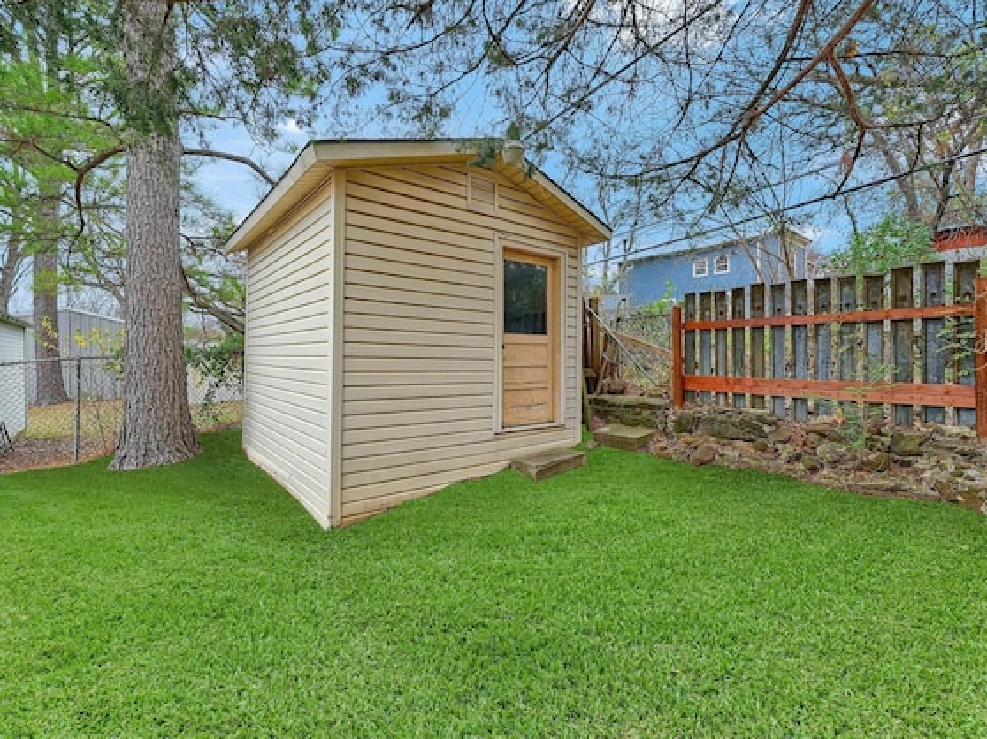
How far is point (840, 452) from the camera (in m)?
3.715
